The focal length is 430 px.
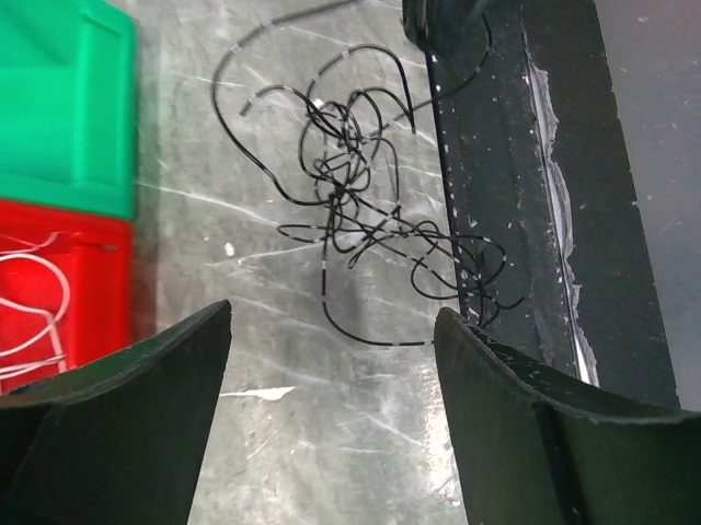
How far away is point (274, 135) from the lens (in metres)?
0.268

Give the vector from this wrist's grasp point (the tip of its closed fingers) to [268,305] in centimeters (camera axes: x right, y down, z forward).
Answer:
(-4.1, 0.6, 10.3)

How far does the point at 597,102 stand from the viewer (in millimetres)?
273

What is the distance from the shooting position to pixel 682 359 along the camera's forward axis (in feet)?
0.825

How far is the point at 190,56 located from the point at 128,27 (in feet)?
0.130

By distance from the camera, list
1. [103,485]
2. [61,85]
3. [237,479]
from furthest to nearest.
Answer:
[61,85] → [237,479] → [103,485]

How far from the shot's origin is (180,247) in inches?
10.08

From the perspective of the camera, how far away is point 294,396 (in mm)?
246

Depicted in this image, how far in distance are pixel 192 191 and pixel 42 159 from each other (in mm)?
93

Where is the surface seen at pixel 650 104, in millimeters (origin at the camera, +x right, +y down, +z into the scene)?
(195, -105, 275)

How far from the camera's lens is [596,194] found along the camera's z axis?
0.867ft

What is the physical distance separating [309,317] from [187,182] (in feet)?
0.367

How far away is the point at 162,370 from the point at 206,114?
21.5 centimetres

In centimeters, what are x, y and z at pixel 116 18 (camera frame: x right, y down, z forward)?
(-13.0, -13.8, 23.7)

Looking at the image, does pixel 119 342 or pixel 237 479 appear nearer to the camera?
pixel 119 342

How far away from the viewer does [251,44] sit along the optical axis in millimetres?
277

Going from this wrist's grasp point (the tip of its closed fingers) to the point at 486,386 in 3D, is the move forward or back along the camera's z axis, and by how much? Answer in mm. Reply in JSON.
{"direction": "back", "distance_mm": 56}

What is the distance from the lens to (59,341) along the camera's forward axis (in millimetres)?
236

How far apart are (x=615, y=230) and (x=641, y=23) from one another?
145mm

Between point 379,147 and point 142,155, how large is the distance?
0.147 metres

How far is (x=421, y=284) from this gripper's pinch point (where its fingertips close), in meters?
0.119

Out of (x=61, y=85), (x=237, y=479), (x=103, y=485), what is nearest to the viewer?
(x=103, y=485)

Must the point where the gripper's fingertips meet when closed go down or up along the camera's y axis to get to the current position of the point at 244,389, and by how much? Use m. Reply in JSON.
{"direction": "down", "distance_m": 0.054}

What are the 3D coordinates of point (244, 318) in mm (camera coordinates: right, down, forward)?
(-61, 31, 251)

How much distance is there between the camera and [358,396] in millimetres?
247

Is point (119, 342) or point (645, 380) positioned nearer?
point (119, 342)
